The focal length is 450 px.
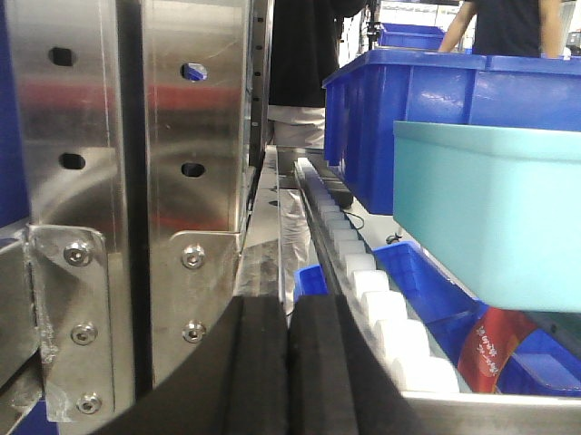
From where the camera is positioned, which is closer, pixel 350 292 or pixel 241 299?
pixel 241 299

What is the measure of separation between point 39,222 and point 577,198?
0.947ft

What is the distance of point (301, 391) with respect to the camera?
7.8cm

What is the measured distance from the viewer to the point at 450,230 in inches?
12.82

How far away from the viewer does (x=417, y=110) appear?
45.5cm

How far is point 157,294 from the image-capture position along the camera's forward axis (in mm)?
258

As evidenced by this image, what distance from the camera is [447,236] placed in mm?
332

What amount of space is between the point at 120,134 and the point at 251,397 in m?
0.186

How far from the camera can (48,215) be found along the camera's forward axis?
227 mm

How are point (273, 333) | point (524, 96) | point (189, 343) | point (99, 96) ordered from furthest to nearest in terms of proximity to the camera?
point (524, 96) → point (189, 343) → point (99, 96) → point (273, 333)

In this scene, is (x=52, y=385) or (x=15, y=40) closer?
(x=15, y=40)

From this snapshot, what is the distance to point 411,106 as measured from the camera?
0.458 metres

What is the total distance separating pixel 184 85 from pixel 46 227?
104 millimetres

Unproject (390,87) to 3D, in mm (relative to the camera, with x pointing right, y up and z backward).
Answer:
(114, 114, -461)

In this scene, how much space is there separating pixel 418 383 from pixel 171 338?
147 mm

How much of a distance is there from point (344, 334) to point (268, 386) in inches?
0.86

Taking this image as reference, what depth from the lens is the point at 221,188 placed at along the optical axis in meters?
0.242

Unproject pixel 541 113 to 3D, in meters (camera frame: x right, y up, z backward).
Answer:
(0.266, 0.086, -0.461)

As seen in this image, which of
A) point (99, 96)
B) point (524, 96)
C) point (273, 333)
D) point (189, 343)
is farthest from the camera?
point (524, 96)

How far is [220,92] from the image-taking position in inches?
8.82

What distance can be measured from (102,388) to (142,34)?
21.0 cm

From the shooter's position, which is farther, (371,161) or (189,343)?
(371,161)

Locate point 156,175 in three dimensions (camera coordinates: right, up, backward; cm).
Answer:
(-5.9, 1.1, -21.4)
